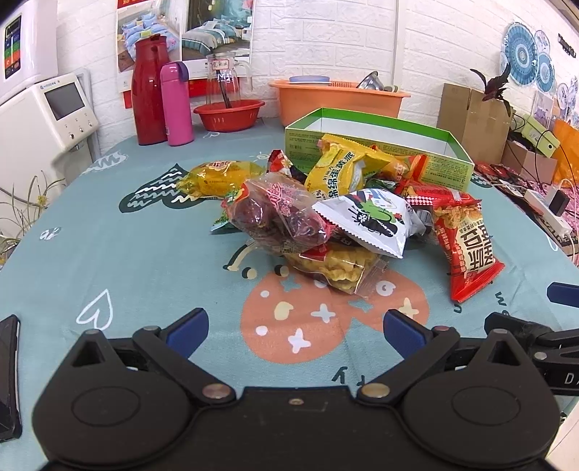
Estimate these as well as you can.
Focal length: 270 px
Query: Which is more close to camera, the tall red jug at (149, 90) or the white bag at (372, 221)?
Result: white bag
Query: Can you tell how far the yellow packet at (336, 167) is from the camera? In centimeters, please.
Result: 27.8
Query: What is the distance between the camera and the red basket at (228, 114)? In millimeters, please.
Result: 553
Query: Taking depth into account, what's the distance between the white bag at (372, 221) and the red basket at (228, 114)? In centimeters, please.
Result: 50.7
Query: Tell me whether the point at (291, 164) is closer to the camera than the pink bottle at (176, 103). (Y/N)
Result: Y
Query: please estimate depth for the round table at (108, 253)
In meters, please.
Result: 0.250
